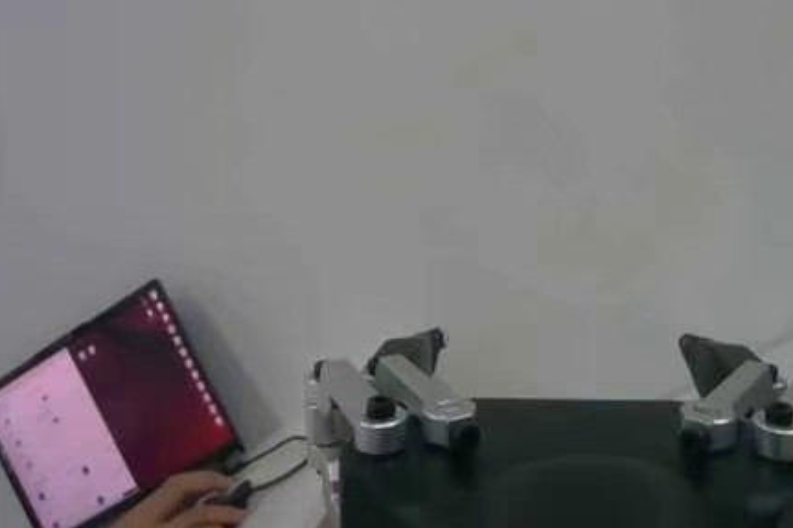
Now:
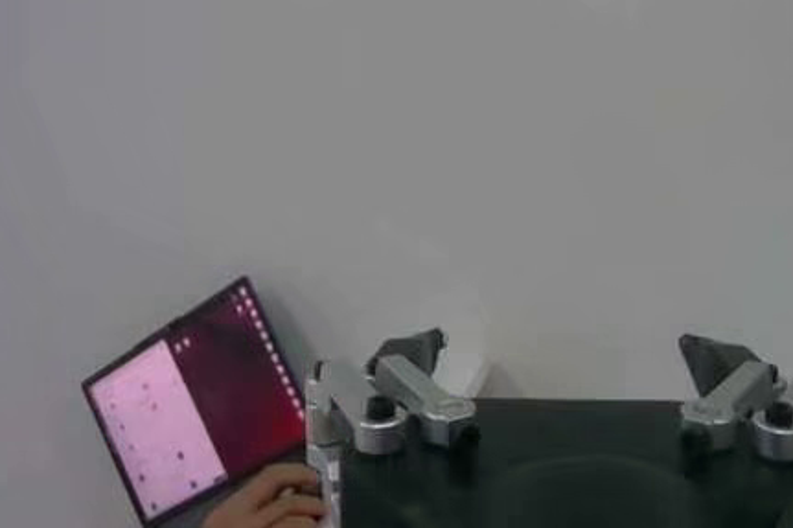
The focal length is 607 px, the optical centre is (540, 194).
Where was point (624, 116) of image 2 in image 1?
[546, 115]
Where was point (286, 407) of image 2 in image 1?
[201, 414]
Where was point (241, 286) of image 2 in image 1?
[152, 289]
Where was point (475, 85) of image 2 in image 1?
[397, 83]
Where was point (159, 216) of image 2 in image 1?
[59, 217]
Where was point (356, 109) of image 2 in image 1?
[273, 106]
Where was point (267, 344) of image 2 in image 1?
[181, 350]
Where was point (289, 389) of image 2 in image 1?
[205, 395]
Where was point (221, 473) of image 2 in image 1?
[132, 487]
